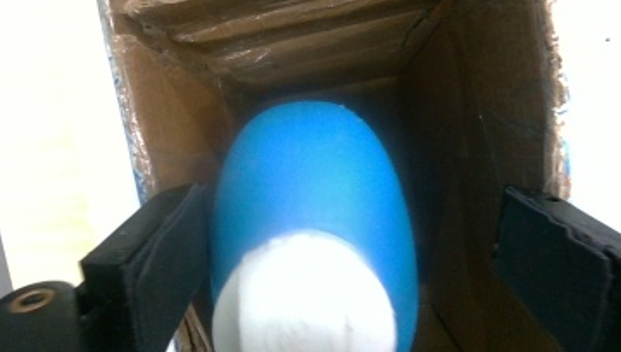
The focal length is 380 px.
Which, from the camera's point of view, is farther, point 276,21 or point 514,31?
point 276,21

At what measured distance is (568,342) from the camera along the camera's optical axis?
6.7cm

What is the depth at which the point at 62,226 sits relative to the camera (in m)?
0.283

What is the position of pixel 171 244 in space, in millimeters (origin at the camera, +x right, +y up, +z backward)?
(-27, -13, -73)

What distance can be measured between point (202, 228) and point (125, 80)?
0.041 metres

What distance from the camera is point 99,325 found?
61 millimetres

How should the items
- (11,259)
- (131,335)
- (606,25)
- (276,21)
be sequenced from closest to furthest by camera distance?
1. (131,335)
2. (276,21)
3. (606,25)
4. (11,259)

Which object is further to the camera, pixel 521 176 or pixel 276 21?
pixel 276 21

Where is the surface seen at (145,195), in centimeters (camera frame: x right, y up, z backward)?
(-3.8, -0.5, -8.6)

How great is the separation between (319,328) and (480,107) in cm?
9.3

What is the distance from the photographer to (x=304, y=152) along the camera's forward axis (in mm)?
87

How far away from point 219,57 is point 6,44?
9.55 inches

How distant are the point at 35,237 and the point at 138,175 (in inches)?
10.30

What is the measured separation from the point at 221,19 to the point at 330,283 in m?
0.089

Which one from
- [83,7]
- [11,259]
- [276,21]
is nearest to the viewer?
[276,21]

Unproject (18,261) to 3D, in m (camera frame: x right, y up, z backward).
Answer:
(-0.226, -0.066, -0.289)

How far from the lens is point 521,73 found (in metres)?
0.095

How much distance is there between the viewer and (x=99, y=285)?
0.061m

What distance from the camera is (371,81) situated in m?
0.241

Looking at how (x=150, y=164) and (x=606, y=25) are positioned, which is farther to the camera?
(x=606, y=25)

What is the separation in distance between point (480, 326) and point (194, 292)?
0.121 m

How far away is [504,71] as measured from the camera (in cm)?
10.3

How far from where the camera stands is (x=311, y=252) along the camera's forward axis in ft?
0.226
